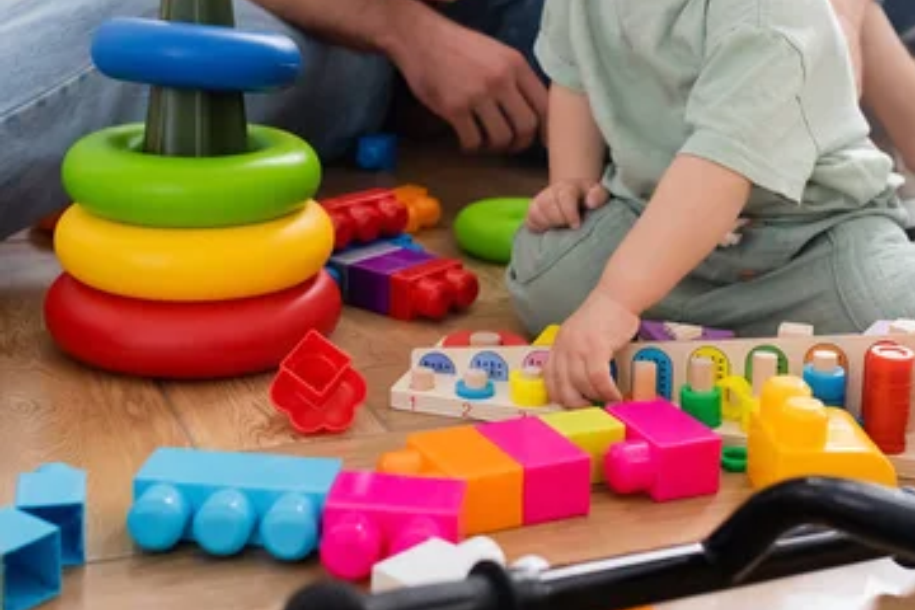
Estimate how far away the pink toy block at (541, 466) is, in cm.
90.9
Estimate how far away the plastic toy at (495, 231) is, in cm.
145.8
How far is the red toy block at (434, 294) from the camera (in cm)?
127.7
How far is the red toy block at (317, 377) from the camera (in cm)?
103.4
